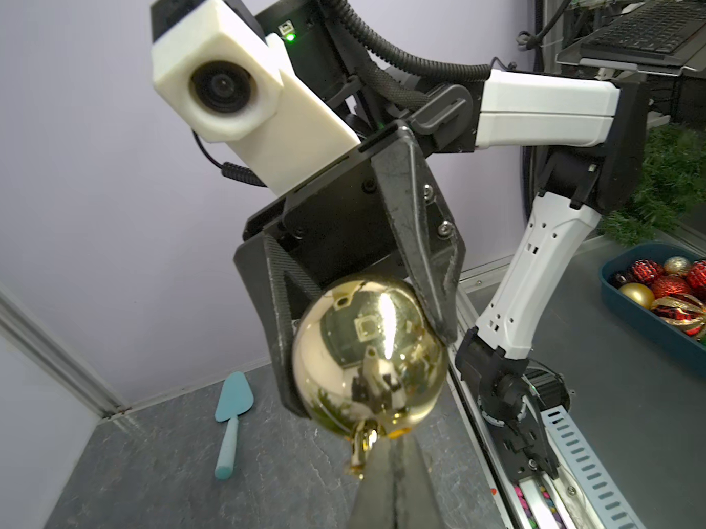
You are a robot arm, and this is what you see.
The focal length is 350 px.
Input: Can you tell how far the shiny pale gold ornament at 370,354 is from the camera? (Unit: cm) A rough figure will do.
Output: 10 cm
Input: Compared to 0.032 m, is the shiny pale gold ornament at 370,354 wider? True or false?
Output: true
